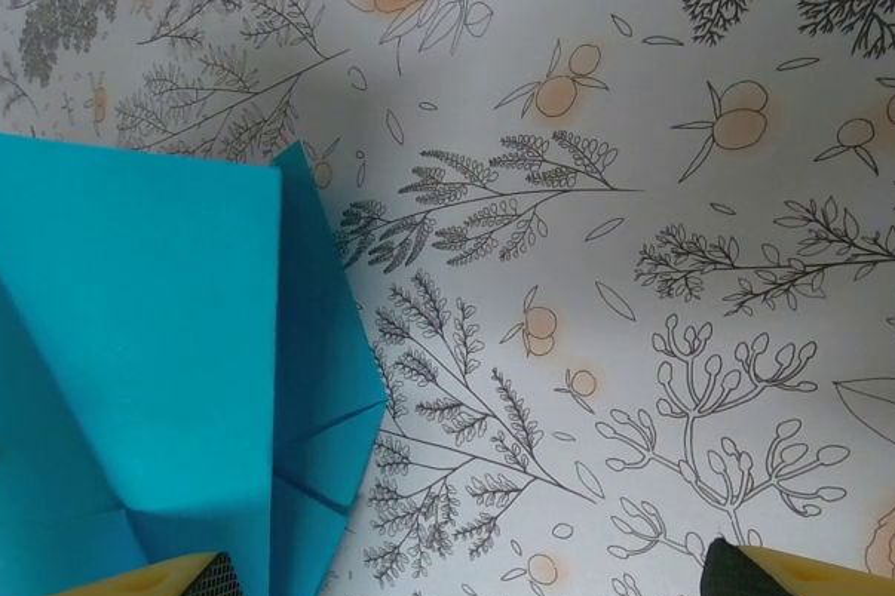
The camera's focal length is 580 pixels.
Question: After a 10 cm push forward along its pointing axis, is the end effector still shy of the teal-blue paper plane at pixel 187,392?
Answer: nope

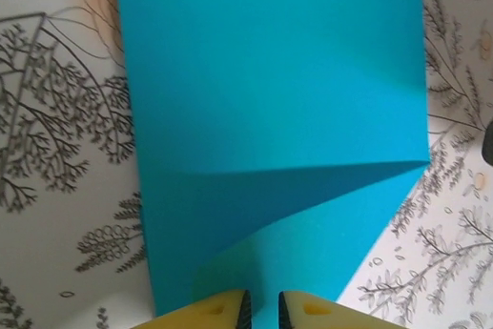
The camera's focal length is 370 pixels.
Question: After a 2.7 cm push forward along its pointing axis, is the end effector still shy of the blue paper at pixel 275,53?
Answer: yep

